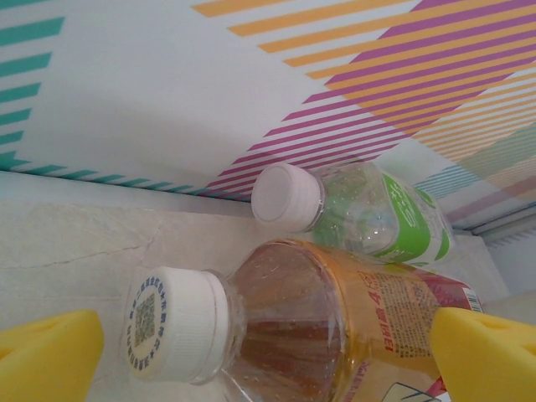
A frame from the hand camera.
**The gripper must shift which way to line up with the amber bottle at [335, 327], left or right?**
right

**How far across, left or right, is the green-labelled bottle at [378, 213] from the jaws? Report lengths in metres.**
right by 0.060

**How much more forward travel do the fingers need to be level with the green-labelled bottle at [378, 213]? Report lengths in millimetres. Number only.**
85

